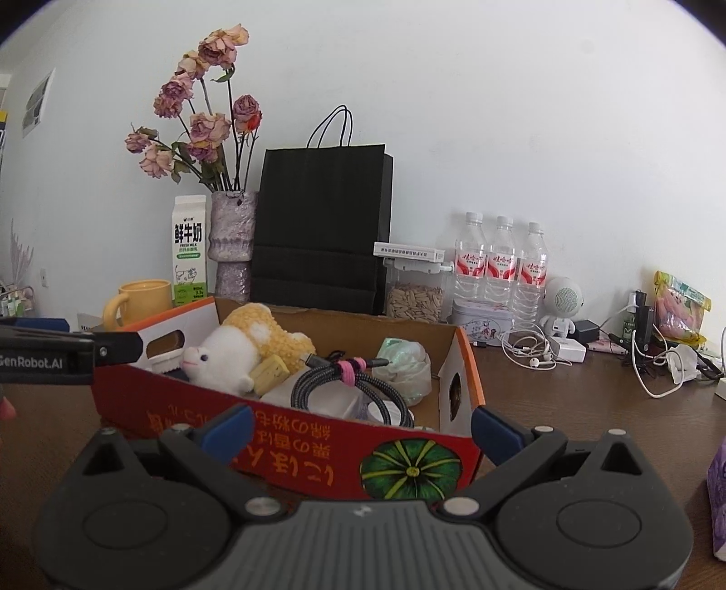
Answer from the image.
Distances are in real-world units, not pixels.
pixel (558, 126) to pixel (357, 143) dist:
44 centimeters
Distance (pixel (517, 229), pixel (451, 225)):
13 centimeters
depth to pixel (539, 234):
57 centimeters
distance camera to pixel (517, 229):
61 centimeters
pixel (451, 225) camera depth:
64 centimeters
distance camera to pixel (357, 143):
64 centimeters
